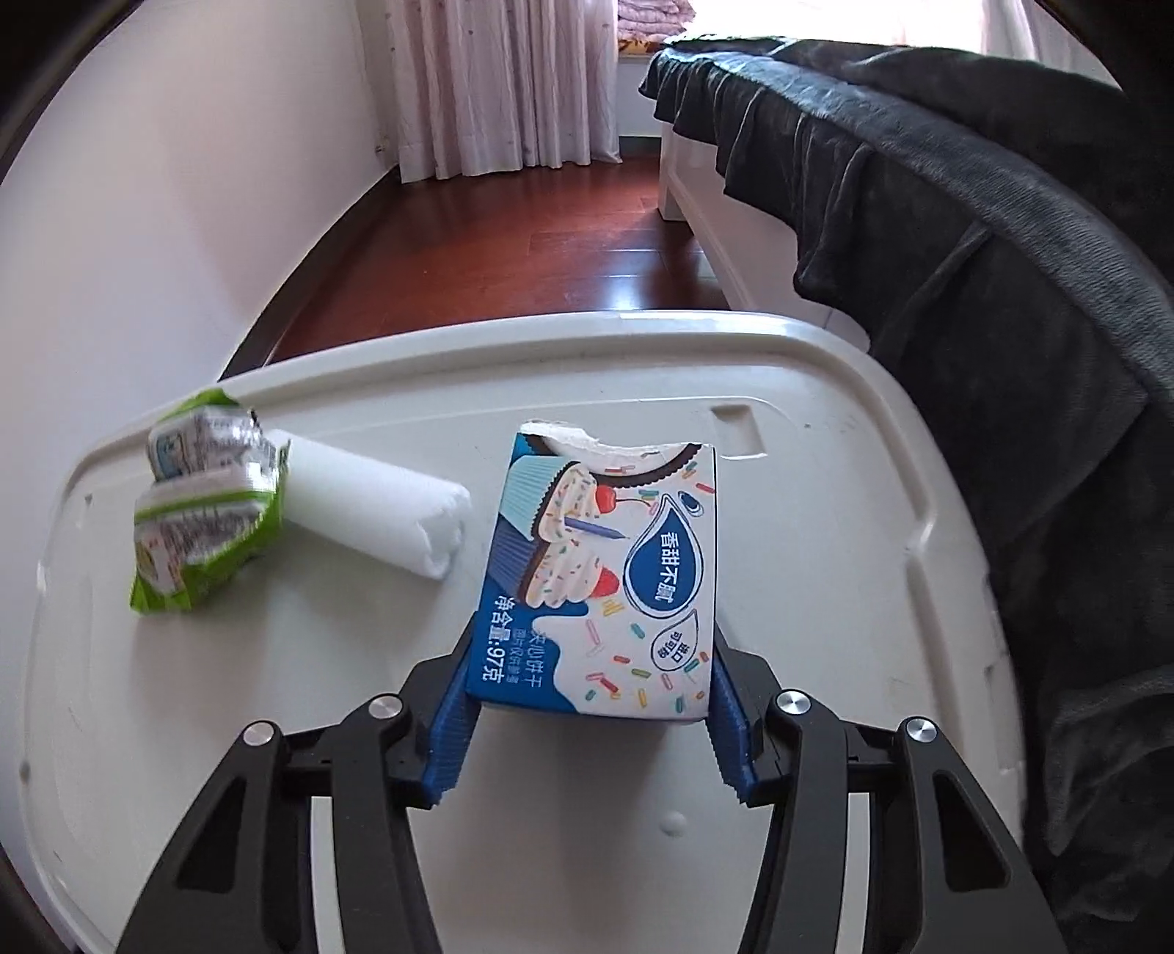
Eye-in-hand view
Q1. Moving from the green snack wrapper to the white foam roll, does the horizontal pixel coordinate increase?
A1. yes

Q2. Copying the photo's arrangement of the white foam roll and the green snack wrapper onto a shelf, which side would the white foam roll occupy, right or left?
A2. right

